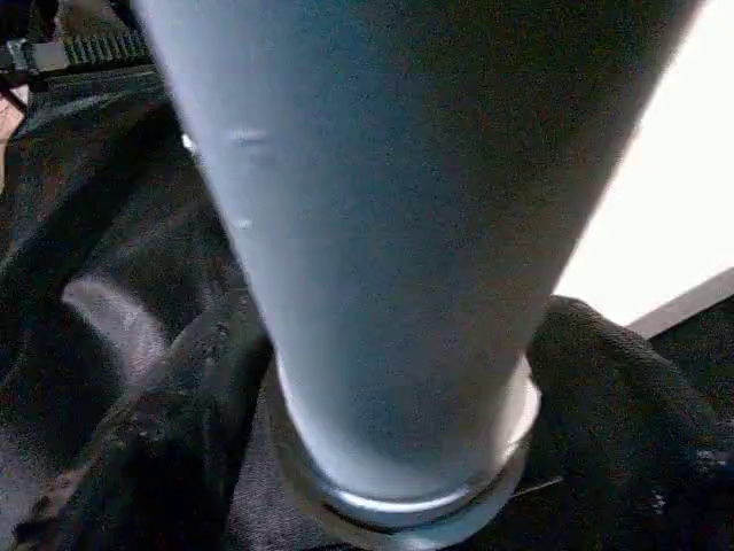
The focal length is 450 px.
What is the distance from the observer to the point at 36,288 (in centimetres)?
14.9

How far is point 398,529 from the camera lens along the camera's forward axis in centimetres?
8.3

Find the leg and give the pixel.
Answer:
[403, 230]
